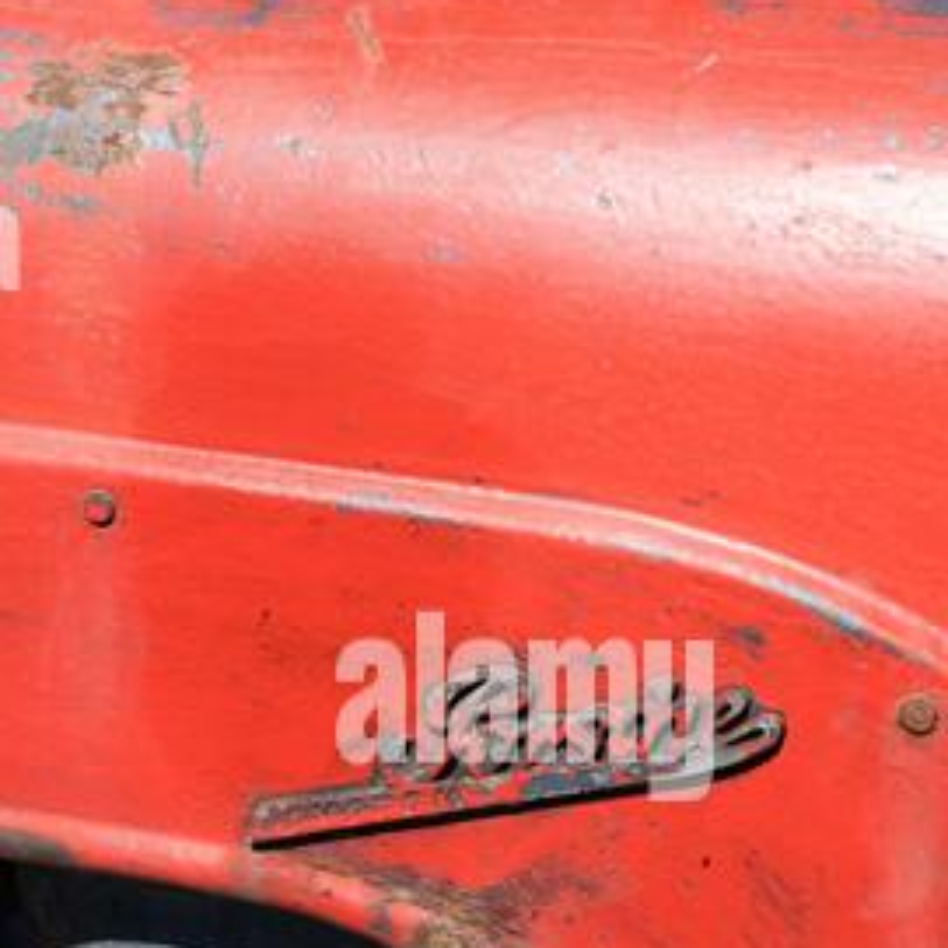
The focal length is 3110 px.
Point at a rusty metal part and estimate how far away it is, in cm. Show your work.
Position in the image: (526, 778)
Opposite edges: (246, 827), (778, 722)
Span in pixels = √((778 − 246)² + (827 − 722)²) = 542 px
Real span ≈ 16.5 cm
Depth = focal length × real span / span in pixels = 3110 × 16.5 / 542 = 94.7 cm
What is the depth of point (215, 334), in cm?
95.4
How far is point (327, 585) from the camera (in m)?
0.950
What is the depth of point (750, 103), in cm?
94.0
